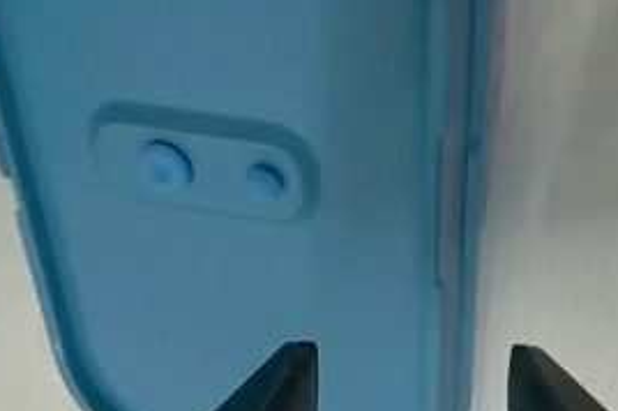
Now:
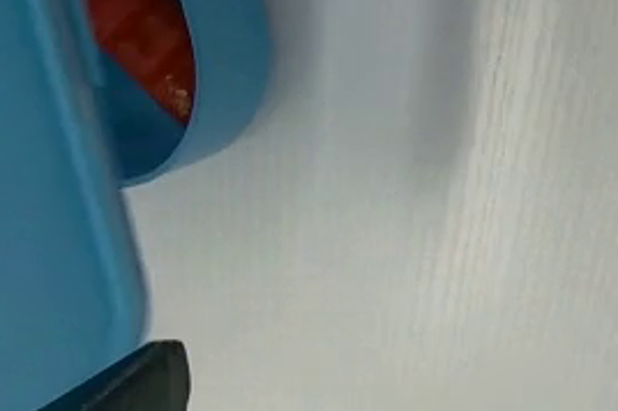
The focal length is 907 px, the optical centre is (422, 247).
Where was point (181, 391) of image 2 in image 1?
on the gripper
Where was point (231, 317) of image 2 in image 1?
out of view
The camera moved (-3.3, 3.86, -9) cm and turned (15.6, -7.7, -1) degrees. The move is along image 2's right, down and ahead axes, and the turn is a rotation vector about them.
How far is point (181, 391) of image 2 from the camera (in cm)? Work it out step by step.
Match in image 1: it moves with the camera, so can't triangulate
Depth ≈ 14.9 cm
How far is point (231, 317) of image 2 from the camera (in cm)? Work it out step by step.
Match in image 1: out of view, so can't triangulate
Depth ≈ 32.6 cm
